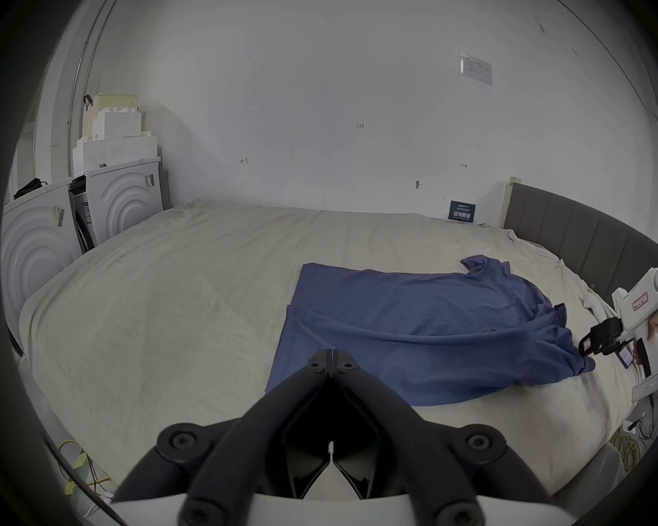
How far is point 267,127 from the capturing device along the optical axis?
1.00m

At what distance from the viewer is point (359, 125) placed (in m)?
0.96

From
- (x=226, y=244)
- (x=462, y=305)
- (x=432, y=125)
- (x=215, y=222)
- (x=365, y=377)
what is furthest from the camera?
(x=432, y=125)

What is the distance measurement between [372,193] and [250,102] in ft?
2.84

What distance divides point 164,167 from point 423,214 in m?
1.73

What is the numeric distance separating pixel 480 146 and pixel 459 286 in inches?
39.14

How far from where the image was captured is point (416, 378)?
0.26 metres

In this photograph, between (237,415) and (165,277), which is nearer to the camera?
(237,415)

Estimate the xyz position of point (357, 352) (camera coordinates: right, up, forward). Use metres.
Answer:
(0.043, -0.135, 0.307)

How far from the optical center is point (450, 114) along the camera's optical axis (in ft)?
2.83

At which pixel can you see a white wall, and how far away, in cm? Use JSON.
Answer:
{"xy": [322, 102], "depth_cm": 91.9}

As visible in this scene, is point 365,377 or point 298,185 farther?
point 298,185

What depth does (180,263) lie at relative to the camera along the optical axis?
49.9 centimetres

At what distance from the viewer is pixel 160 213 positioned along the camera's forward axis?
95.2 centimetres

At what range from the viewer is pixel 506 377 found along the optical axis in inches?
9.29

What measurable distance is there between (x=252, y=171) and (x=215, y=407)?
118.5 centimetres

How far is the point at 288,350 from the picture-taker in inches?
11.74

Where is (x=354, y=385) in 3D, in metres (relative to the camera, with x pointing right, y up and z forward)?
(0.010, -0.049, 0.077)
